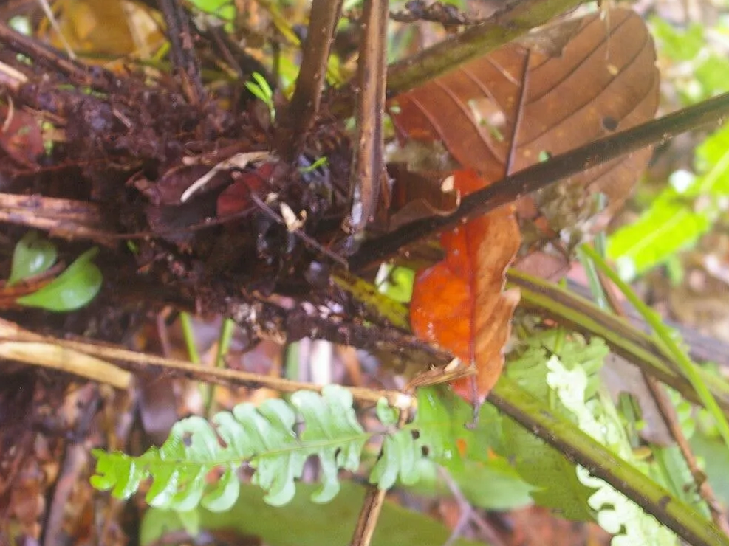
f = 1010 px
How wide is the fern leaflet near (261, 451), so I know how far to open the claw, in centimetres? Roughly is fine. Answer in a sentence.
A gripper closing on the fern leaflet near (261, 451) needs an opening of about 3 cm.

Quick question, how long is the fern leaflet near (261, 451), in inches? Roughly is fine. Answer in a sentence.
End to end, the fern leaflet near (261, 451) spans about 4 in.

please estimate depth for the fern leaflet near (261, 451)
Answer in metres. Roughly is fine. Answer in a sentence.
The fern leaflet near (261, 451) sits 0.28 m from the camera.

